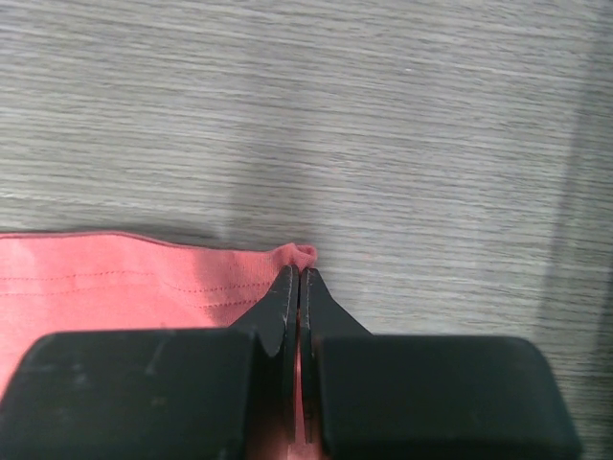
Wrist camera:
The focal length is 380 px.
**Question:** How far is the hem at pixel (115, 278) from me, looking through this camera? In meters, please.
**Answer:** 0.147 meters.

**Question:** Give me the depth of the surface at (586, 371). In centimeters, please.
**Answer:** 17.1 centimeters.

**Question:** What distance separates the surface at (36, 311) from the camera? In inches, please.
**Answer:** 5.8 inches.

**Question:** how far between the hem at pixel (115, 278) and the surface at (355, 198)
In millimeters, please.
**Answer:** 101 millimeters.

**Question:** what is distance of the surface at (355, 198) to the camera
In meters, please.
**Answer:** 0.152 meters.

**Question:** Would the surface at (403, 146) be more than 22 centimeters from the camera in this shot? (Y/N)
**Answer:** N.

